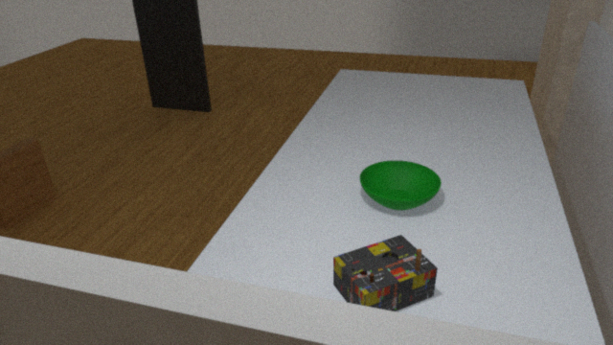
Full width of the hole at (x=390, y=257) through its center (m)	0.03 m
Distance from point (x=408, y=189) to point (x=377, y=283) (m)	0.40 m
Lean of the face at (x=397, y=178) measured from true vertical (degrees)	47 degrees
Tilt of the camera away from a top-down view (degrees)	61 degrees
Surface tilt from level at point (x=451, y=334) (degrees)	0 degrees
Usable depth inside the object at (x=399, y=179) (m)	0.05 m
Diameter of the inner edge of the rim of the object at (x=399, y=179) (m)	0.17 m
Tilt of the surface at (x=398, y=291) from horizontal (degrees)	90 degrees
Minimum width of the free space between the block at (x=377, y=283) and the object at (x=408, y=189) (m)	0.13 m
